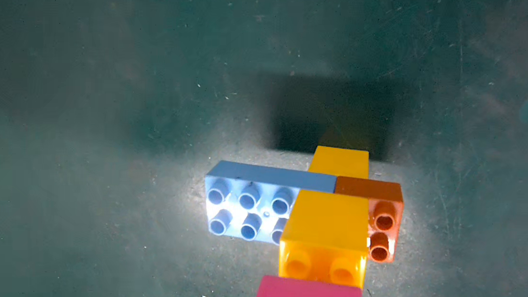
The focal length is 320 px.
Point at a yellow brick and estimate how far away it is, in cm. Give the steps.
Position in the image: (324, 238)
Endpoints: (283, 232), (367, 243)
Size in pixels = √((367 − 283)² + (243 − 232)²) = 85 px
Actual size ≈ 3.1 cm
Depth = focal length × actual size ÷ size in pixels = 320 × 3.1 ÷ 85 = 11.7 cm
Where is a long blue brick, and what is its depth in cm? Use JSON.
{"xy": [251, 194], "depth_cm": 15.3}
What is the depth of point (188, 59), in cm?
20.1
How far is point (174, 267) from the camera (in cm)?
26.8
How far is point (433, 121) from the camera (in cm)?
18.5
